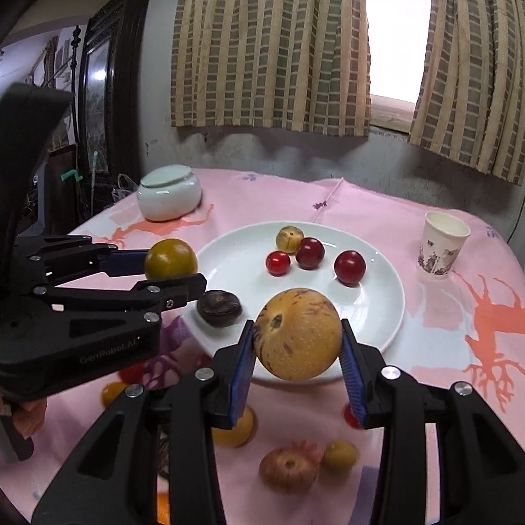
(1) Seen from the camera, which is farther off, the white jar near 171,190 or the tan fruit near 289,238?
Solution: It would be the white jar.
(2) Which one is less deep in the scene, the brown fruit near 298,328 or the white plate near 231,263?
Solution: I'd say the brown fruit.
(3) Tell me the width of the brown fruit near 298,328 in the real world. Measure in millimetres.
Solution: Something like 37mm.
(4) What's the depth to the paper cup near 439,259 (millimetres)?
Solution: 305mm from the camera.
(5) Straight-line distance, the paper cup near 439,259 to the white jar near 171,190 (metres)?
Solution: ~0.460m
